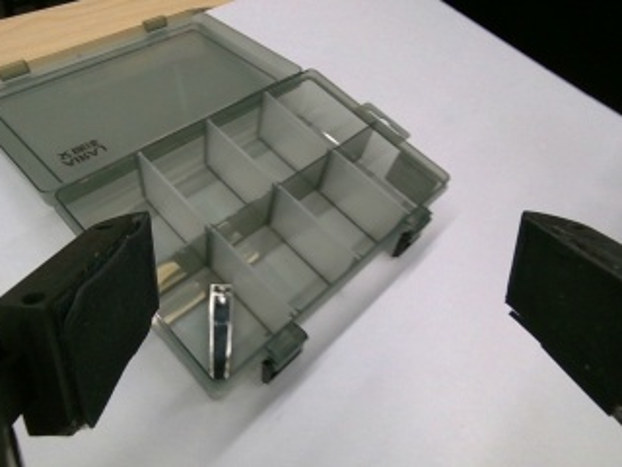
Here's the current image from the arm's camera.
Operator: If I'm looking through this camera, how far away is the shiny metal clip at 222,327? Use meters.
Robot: Approx. 0.226 meters
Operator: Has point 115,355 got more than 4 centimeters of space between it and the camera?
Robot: Yes
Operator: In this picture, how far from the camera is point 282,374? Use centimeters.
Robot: Approx. 22.3 centimeters
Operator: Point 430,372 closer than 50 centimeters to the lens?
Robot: Yes
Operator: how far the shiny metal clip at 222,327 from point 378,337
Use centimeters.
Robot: Approx. 9.0 centimeters
